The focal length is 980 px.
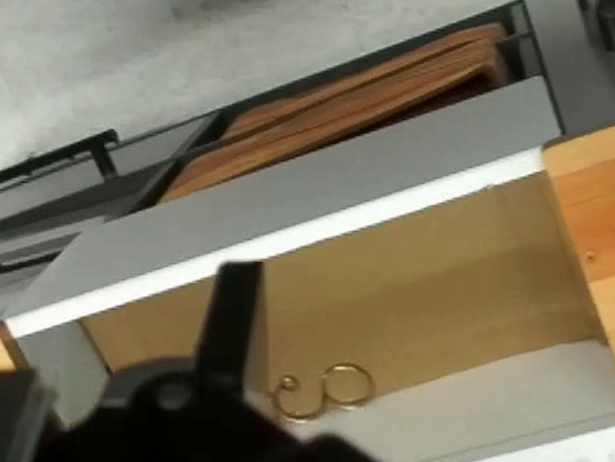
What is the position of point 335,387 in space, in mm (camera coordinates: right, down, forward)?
(20, 109, 691)

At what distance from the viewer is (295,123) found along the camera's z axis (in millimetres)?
854

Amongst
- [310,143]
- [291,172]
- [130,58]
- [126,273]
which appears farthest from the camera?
[130,58]

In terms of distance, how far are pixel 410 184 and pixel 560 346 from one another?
178mm

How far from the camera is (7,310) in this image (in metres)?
0.619

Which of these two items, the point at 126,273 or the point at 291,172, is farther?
the point at 291,172

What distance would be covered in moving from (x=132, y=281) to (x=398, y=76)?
34.9cm

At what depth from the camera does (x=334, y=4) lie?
1056mm

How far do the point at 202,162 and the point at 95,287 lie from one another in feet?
0.955

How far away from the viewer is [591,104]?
531 millimetres

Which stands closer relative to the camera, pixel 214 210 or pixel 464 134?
pixel 464 134

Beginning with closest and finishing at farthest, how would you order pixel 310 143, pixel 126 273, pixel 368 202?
pixel 368 202
pixel 126 273
pixel 310 143

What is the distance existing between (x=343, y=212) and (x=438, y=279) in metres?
0.125

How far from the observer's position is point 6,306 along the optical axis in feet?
2.130

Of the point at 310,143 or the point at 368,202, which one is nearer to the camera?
the point at 368,202

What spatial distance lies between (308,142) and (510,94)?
7.43 inches

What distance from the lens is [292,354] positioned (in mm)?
686

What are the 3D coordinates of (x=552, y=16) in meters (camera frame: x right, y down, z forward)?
(0.212, -0.185, 0.827)

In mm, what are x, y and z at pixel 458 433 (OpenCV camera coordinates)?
(96, 127, 619)

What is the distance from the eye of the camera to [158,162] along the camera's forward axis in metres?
0.948

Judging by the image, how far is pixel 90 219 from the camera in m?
0.853

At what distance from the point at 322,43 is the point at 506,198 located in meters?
0.516

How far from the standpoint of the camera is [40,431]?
111 millimetres
